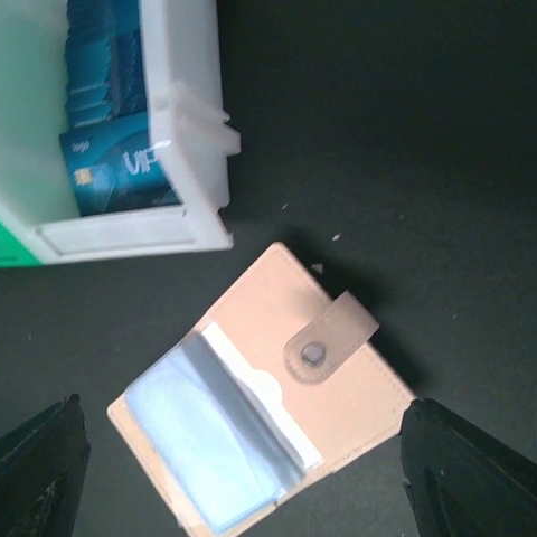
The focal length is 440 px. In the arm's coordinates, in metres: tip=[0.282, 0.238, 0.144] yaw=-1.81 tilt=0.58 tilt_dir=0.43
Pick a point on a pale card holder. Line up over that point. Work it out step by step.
Pale card holder: at (292, 346)
Where the gripper would land: (329, 346)
Offset right in the picture ~ -0.016 m
Offset up in the picture ~ 0.000 m
Picture right, in the arm's axes = (cos(yaw), sin(yaw)) = (cos(-1.81), sin(-1.81)) = (-0.237, -0.972)
Picture up, in the arm's axes = (-sin(yaw), cos(yaw)) = (0.972, -0.237)
Move = offset right * picture right + offset up * picture up = -0.016 * (-0.237, -0.972) + 0.000 * (0.972, -0.237) = (0.004, 0.016) m
Target = tip + move = (0.282, 0.238) + (0.004, 0.016) = (0.286, 0.254) m
Length of the move = sqrt(0.004**2 + 0.016**2) = 0.016 m
Lined up before the move (within 0.02 m)? 0.016 < 0.02, so yes
